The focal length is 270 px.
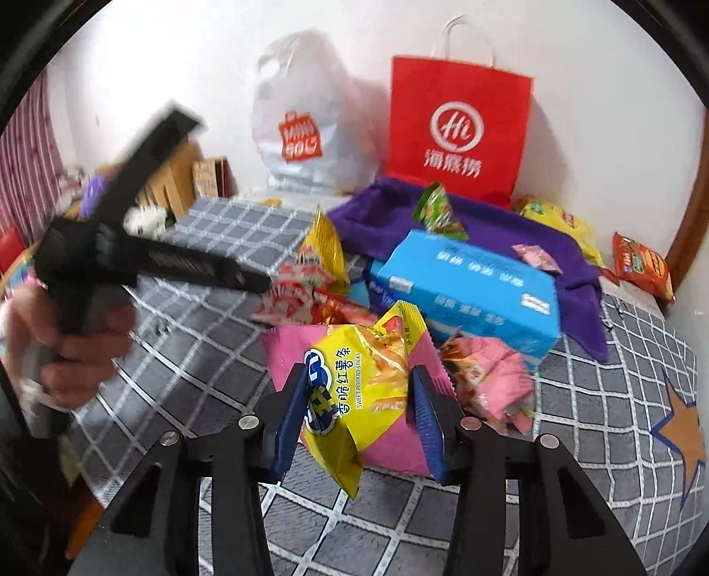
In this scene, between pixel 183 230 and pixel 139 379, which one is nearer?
pixel 139 379

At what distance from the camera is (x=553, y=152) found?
1.206 ft

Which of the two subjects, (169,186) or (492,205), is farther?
(169,186)

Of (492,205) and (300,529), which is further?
(492,205)

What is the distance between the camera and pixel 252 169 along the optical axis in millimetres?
707

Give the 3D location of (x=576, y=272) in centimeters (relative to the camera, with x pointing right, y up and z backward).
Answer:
(28.7, 3.9, -27.8)

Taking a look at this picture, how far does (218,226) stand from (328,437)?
0.390m

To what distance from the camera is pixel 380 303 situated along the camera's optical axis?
21.3 cm

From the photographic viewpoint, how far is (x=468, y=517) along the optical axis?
0.042 meters

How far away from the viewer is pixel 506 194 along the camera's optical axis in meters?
0.380

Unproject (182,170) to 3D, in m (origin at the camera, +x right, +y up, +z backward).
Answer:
(-0.613, 0.454, -0.718)

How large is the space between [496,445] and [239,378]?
0.187 metres

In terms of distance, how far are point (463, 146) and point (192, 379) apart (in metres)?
0.474

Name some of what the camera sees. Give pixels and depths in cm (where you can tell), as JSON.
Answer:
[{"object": "pink packet", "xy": [399, 448], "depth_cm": 9.8}, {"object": "orange-red packet", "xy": [643, 266]}]

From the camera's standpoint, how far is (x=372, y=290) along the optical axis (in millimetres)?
218

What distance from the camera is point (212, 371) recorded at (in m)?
0.195

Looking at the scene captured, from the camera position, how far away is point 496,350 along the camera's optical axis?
15.8 centimetres

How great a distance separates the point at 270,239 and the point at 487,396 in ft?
1.039
